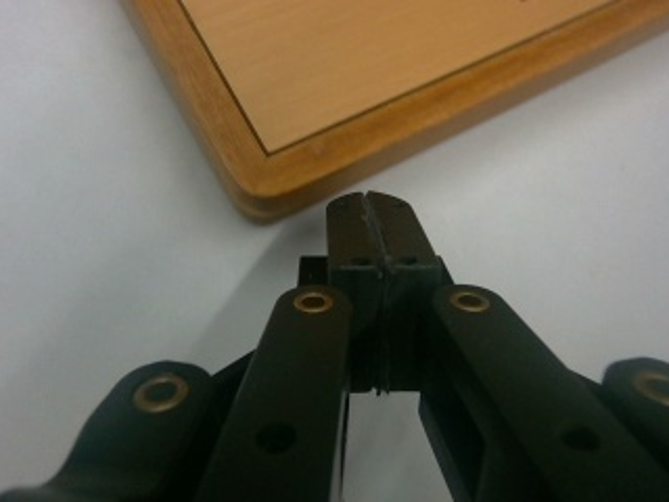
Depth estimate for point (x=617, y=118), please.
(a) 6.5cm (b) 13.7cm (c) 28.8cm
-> b
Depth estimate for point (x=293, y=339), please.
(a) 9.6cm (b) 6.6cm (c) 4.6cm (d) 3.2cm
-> b
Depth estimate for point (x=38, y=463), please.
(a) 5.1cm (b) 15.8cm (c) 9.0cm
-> c
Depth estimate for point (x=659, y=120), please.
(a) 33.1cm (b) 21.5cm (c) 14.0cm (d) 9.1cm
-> c
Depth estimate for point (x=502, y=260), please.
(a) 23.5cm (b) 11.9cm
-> b
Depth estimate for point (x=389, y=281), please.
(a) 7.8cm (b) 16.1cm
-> a
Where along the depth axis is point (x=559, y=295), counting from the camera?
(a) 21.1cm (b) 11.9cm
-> b
